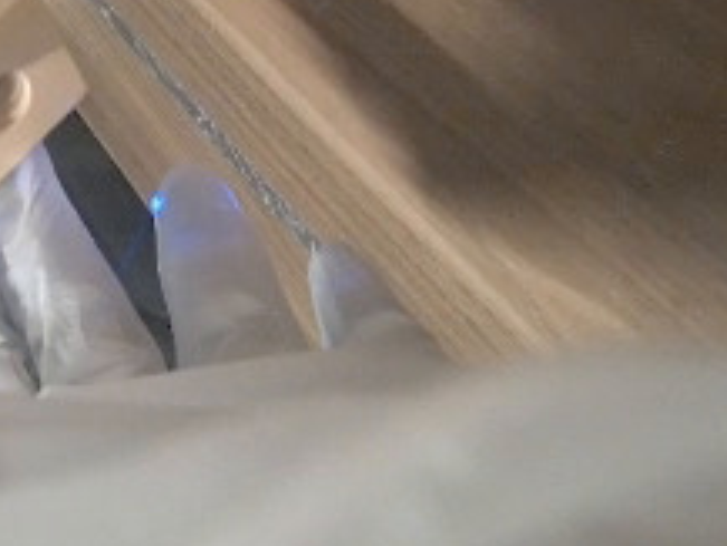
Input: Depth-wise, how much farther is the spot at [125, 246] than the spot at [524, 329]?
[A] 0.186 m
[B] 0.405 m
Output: B
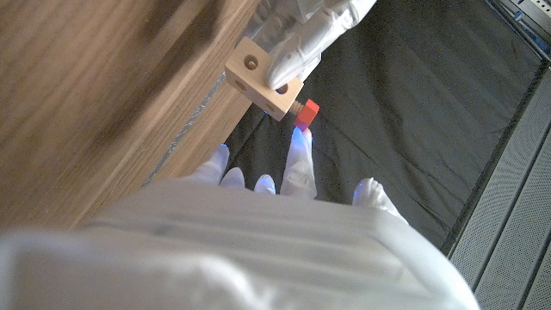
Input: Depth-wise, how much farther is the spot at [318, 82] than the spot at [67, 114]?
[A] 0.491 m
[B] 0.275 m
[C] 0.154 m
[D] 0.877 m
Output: A
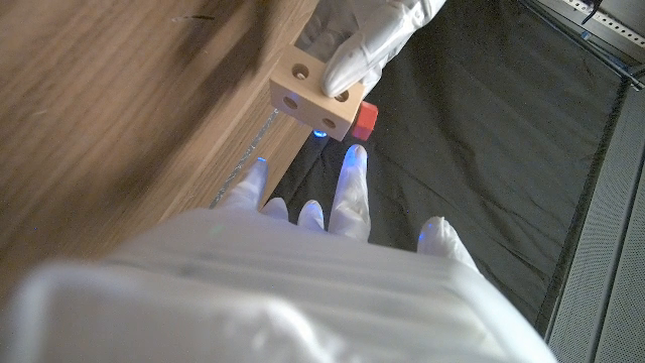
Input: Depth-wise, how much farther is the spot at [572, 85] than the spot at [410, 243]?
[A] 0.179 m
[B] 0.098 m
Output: A
